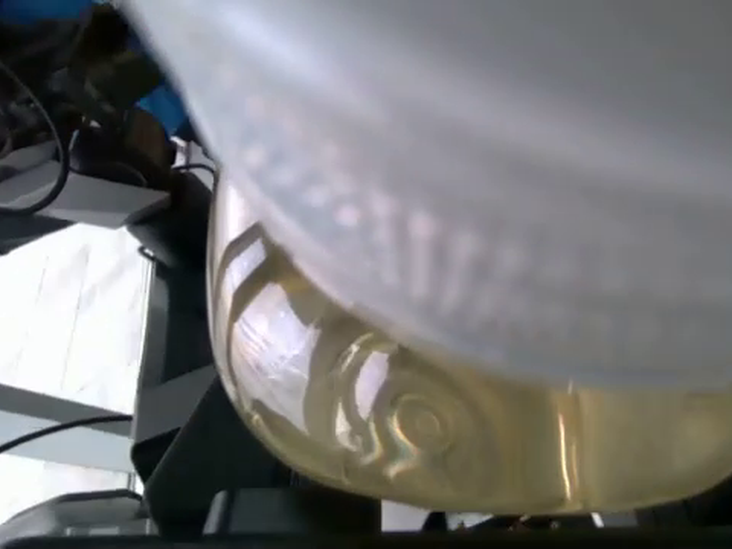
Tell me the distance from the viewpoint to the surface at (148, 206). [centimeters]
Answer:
Its depth is about 40.8 cm.
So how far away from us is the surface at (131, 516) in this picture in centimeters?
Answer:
Maybe 41.6 cm.
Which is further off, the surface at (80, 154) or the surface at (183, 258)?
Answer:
The surface at (183, 258) lies farther out.
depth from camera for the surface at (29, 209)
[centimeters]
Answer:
38.1 cm or so.
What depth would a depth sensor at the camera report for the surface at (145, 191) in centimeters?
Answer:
Estimated at 40.1 cm.
